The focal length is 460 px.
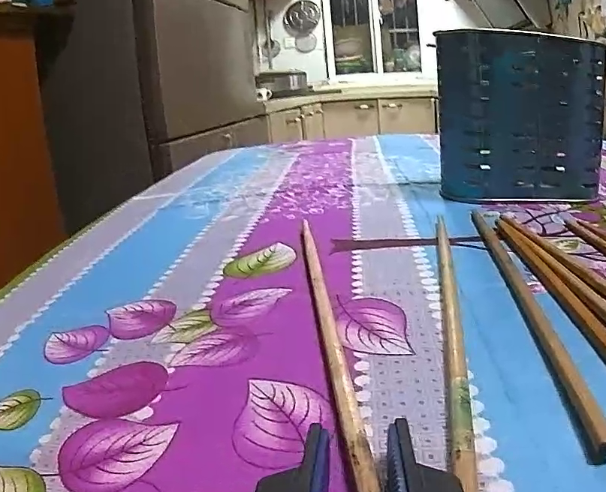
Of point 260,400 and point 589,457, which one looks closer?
point 589,457

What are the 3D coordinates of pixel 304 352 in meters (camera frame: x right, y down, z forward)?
(0.000, 0.042, 0.179)

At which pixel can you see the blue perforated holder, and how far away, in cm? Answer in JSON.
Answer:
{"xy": [519, 117], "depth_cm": 32.3}

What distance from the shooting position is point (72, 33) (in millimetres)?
883

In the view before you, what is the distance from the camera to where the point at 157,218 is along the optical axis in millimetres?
413

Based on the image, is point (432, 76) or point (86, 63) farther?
point (432, 76)

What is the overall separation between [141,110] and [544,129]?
0.811 metres

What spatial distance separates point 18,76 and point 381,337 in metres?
0.939

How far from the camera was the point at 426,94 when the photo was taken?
3010mm

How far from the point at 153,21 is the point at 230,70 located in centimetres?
37.8

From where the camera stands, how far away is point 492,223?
302 millimetres

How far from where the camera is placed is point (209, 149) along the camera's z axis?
42.51 inches

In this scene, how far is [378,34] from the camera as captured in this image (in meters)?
3.432

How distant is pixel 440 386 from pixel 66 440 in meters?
0.137

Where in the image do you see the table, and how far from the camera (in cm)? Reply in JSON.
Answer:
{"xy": [131, 267], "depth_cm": 30.2}

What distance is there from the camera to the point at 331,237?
0.304m

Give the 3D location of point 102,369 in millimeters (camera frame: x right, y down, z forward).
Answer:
(-89, 51, 185)

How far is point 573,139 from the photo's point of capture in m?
0.322

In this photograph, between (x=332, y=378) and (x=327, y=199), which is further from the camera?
(x=327, y=199)
